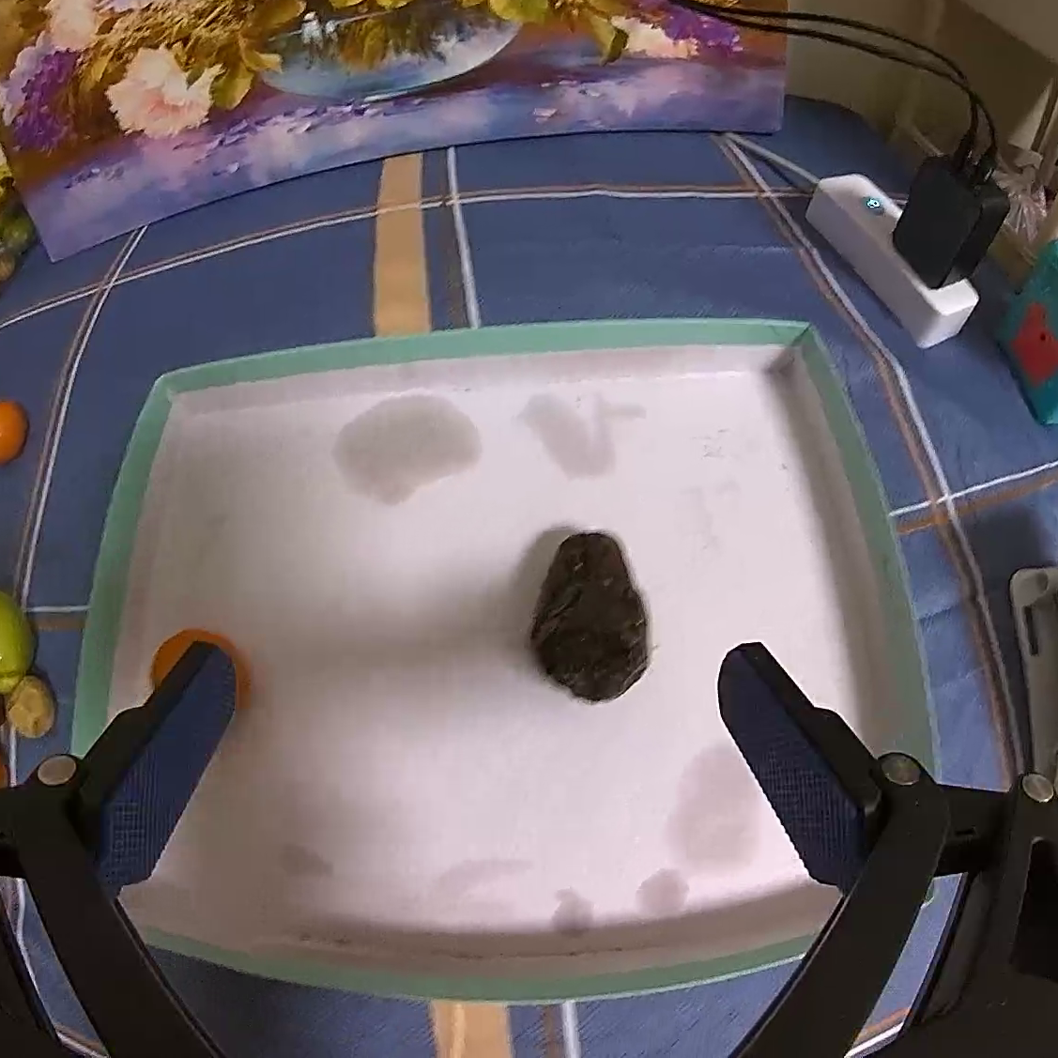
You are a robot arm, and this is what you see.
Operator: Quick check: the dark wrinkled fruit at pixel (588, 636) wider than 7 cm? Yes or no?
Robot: no
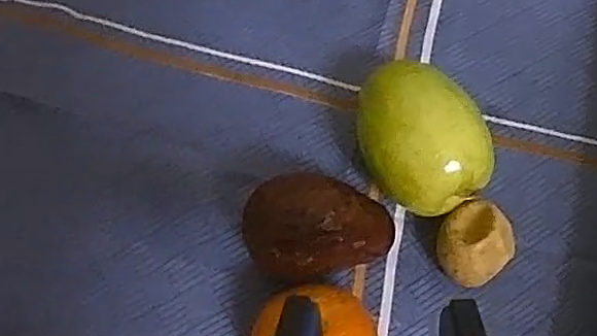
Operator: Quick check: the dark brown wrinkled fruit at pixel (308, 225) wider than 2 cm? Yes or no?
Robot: yes
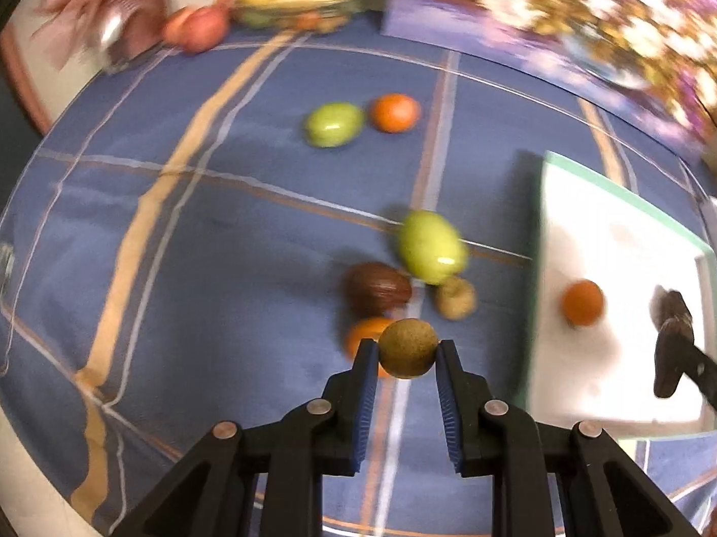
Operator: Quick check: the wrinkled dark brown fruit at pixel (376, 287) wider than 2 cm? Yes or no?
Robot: yes
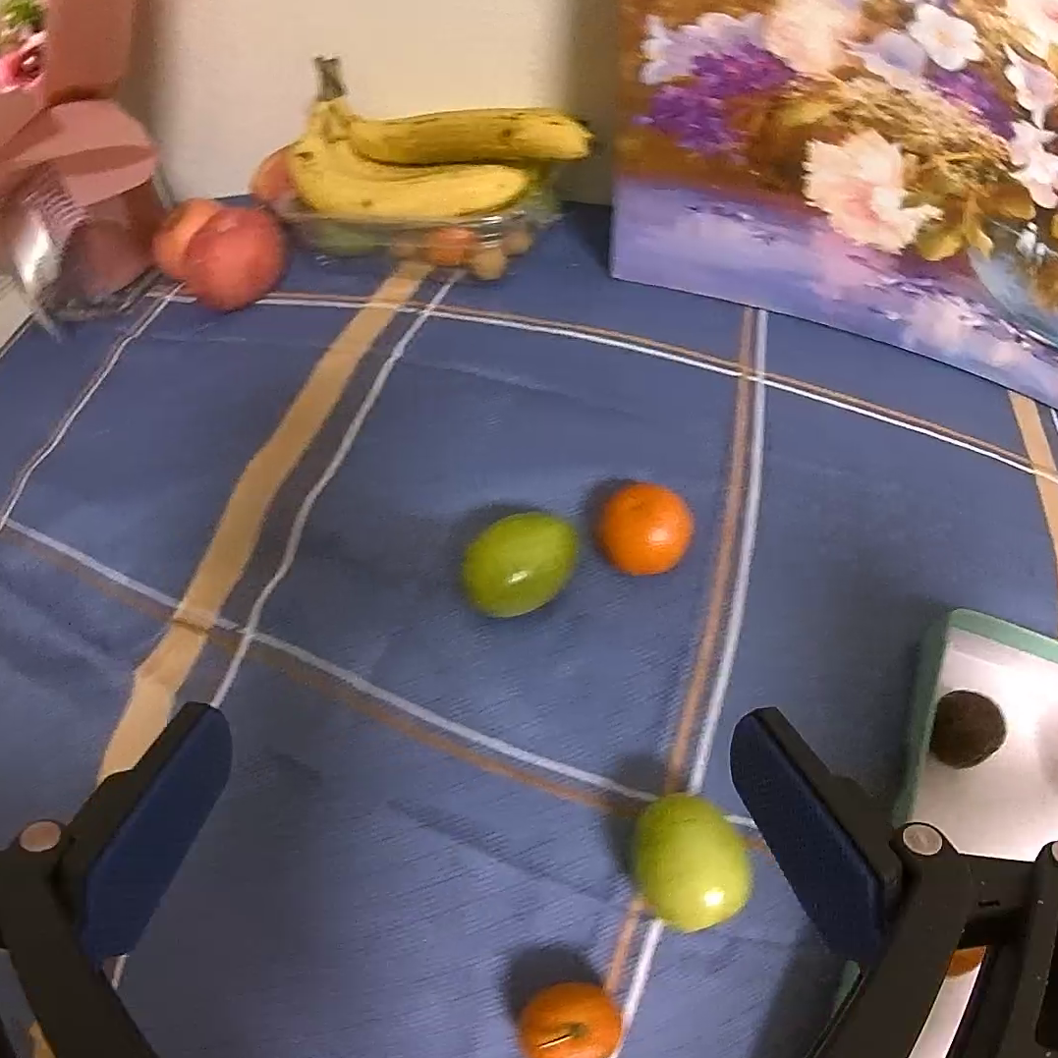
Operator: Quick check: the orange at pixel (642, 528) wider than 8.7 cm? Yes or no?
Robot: no
